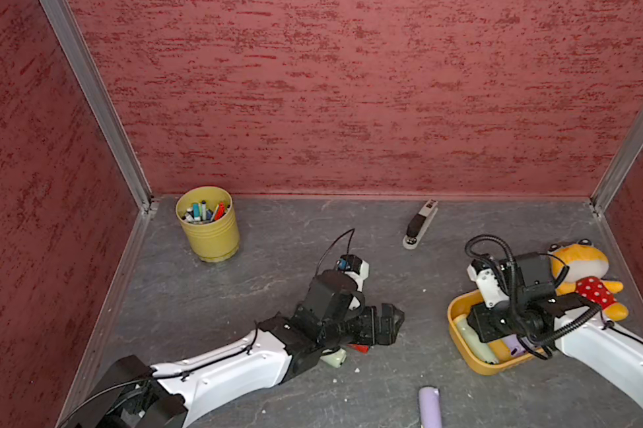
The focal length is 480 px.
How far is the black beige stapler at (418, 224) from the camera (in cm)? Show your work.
Actual size ≈ 13.9 cm
Edge pixels: (406, 248), (431, 199)
Apparent size = √((431 - 406)² + (248 - 199)²) = 55 px
Distance from the camera = focal length · actual size / apparent size = 480 · 13.9 / 55 = 121.3 cm
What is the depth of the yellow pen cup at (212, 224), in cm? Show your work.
Actual size ≈ 17.3 cm
Edge pixels: (196, 187), (228, 260)
Apparent size = √((228 - 196)² + (260 - 187)²) = 80 px
Distance from the camera = focal length · actual size / apparent size = 480 · 17.3 / 80 = 103.8 cm
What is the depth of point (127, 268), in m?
1.138
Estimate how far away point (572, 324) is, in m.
0.566
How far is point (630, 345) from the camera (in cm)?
54.6
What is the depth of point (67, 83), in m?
0.943
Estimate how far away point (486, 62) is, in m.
0.969
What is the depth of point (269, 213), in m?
1.206
